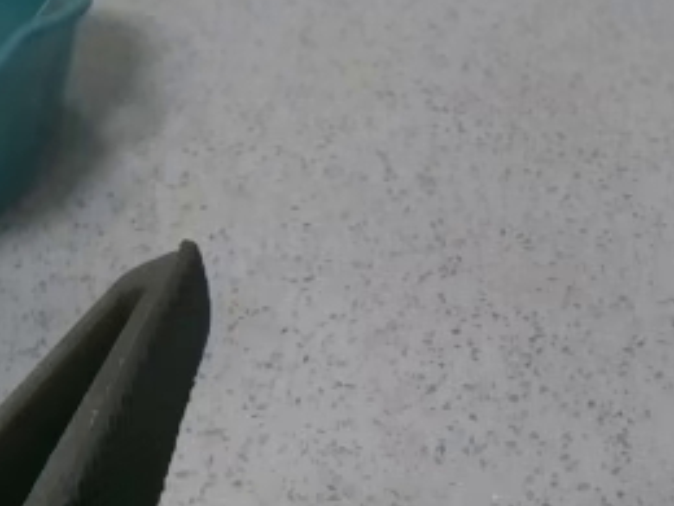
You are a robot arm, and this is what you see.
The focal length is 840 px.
**Question:** does pixel (441, 19) sit further than 0.3 meters away from the lens
**Answer:** yes

**Question:** Depth to pixel (278, 478), please. [m] Tell me briefly.
**Answer:** About 0.280 meters from the camera.

**Question:** Who's farther from the camera here, pixel (92, 432) or pixel (550, 107)? Tell me briefly.
**Answer:** Pixel (550, 107), I'd say.

**Question:** pixel (278, 37) further from lens than pixel (571, 164)
**Answer:** yes

**Question:** Between pixel (584, 190) and pixel (571, 164), what's the distance in m? Tell me briefly.
**Answer:** About 0.021 meters, straight-line.

**Question:** Give the depth of pixel (584, 190) relative to the camera. [m] Tell me briefly.
**Answer:** I'd say 0.386 meters.

**Question:** Give the 3D distance separating pixel (550, 107) and pixel (441, 19). [m] Tell me briefly.
**Answer:** 0.109 meters or so.

